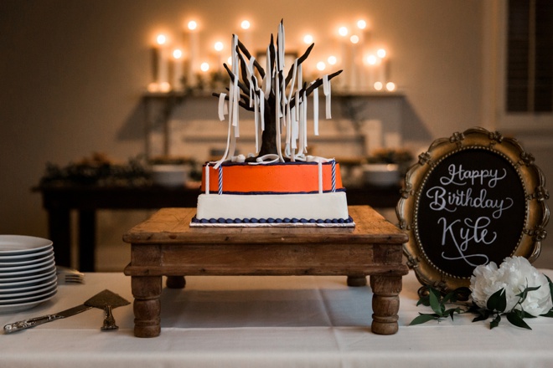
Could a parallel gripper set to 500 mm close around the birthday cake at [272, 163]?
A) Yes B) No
A
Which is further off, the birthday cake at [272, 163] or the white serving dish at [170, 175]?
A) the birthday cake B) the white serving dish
B
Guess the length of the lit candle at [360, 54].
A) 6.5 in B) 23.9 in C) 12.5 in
C
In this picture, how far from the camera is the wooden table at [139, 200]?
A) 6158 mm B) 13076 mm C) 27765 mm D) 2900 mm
D
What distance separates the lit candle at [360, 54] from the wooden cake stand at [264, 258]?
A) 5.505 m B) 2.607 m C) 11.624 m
B
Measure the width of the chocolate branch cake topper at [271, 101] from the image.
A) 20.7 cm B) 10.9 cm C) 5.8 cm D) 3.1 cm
A
